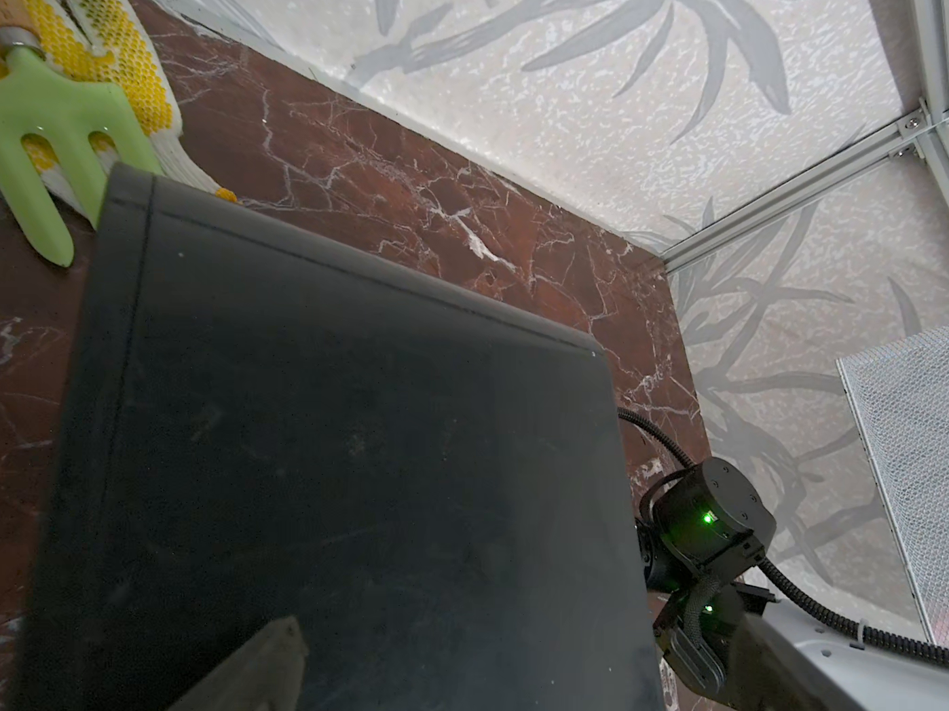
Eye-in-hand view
Which way is the green hand fork located at x=43, y=127 from the gripper, left or right? Answer in JSON.
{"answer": "left"}
Am I supposed to move up or down in my camera frame to point at the green hand fork located at x=43, y=127? Answer in JSON.
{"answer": "up"}
Forward gap along the gripper's pointing direction between gripper tips and the green hand fork located at x=43, y=127 (inches)? Answer in JSON.
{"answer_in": 8.1}
